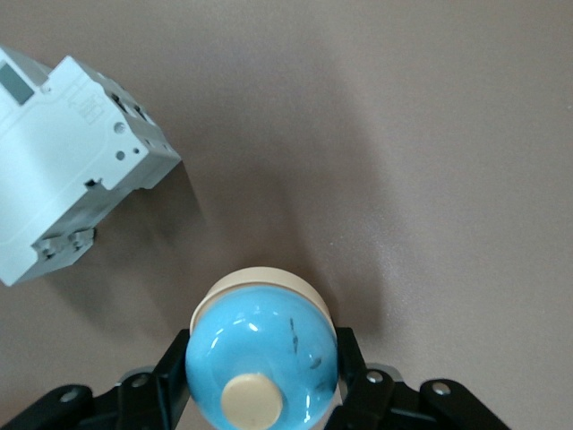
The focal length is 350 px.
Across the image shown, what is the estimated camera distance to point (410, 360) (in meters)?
0.16

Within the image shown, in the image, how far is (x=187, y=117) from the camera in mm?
151

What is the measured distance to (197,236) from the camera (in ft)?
0.51

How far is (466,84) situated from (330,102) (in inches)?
2.28

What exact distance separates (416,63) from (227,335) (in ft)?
0.43

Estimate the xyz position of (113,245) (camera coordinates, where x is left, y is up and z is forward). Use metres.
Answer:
(0.080, -0.013, 0.157)

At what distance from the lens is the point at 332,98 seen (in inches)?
5.86

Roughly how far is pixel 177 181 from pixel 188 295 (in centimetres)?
5.2

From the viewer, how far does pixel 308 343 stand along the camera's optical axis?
0.12 metres

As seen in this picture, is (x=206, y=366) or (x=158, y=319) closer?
(x=206, y=366)

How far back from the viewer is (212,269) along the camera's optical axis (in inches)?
6.16

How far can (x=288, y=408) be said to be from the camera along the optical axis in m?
0.11

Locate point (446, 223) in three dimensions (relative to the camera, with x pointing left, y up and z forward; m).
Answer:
(-0.069, -0.003, 0.152)

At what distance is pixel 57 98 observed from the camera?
11.8 centimetres

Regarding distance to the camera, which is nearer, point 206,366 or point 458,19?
point 206,366

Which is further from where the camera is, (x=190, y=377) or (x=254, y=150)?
(x=254, y=150)

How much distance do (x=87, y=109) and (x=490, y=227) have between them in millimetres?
167

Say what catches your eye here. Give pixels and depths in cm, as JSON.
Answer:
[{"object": "bell", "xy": [269, 332], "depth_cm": 11.5}]
